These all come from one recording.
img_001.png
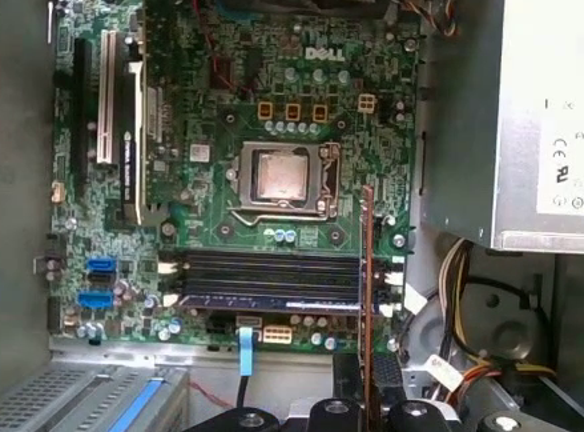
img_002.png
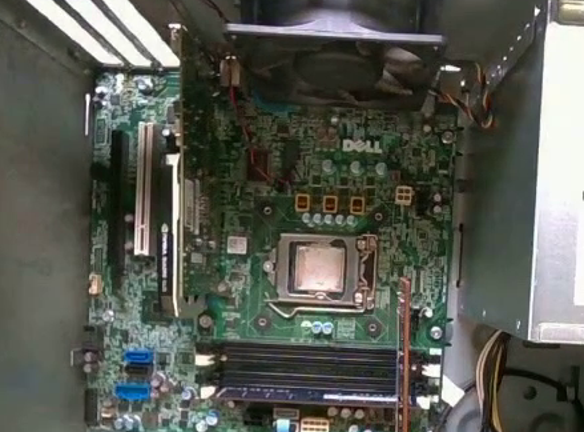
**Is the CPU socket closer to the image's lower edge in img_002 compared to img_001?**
yes

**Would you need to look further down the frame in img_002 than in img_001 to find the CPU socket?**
yes

